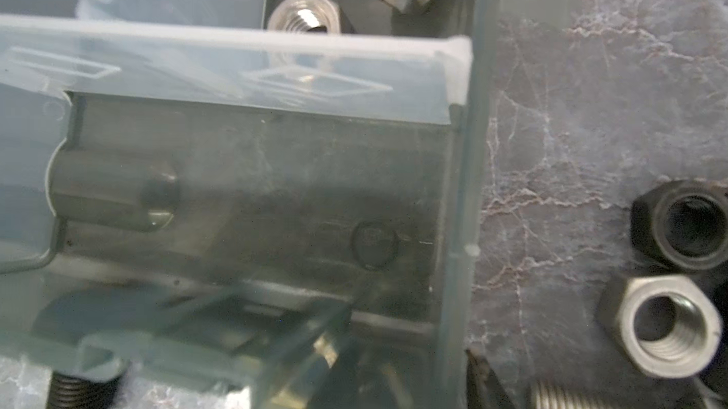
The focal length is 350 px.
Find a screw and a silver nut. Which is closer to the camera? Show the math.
Screw: at (79, 401), depth ≈ 11.0 cm
Silver nut: at (676, 356), depth ≈ 8.9 cm
Compare the depths: 8.9 < 11.0
Closer to the camera: silver nut
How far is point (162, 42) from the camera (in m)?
0.064
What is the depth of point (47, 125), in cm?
11.9
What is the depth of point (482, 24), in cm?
6.1
